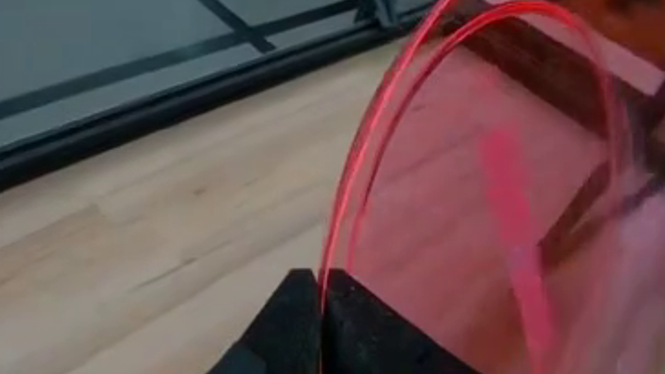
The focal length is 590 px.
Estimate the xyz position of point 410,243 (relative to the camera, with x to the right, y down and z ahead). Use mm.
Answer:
(17, 13, 135)

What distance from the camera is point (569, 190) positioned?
0.17 meters

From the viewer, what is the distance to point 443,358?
7.2 cm

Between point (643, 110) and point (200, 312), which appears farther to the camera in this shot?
point (200, 312)

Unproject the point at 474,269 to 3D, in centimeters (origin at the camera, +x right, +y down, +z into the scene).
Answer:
(3.5, 2.1, 15.1)

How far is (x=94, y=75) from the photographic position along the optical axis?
1.77m

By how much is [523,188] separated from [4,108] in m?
1.72

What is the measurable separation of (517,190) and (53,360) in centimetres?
24.9

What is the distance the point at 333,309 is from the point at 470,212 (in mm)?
69

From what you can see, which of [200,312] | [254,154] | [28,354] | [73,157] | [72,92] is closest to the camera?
[28,354]

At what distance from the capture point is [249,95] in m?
0.48

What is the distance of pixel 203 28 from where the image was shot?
2.11 m

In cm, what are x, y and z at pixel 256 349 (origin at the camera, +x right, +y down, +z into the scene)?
(-1.0, 2.0, 7.3)

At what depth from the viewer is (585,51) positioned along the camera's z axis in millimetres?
167

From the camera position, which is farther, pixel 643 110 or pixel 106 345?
pixel 106 345

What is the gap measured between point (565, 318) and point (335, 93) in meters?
0.36

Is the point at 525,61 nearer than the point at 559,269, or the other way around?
the point at 525,61

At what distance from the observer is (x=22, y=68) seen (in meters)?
1.70

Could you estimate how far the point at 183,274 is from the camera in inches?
13.71

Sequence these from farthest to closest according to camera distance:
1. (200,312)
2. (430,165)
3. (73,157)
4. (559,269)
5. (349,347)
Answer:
(73,157) > (200,312) > (559,269) > (430,165) > (349,347)

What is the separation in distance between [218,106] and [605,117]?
335 millimetres

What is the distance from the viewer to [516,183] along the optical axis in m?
0.16

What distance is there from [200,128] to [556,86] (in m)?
0.32
